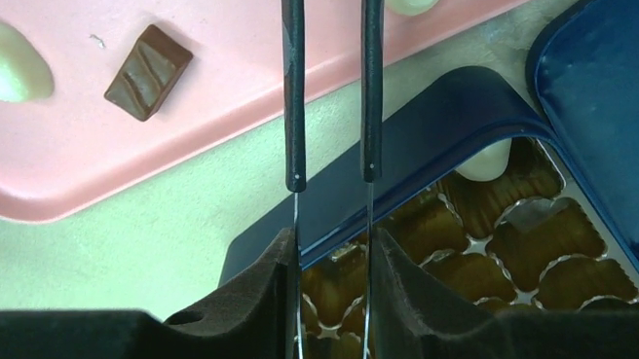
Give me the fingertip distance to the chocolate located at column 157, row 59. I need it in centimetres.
9.9 centimetres

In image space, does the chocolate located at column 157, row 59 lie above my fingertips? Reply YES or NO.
YES

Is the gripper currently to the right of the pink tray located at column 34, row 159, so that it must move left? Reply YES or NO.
YES

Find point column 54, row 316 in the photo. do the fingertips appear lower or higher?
higher

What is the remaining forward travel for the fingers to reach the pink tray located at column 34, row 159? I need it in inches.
2.4 inches

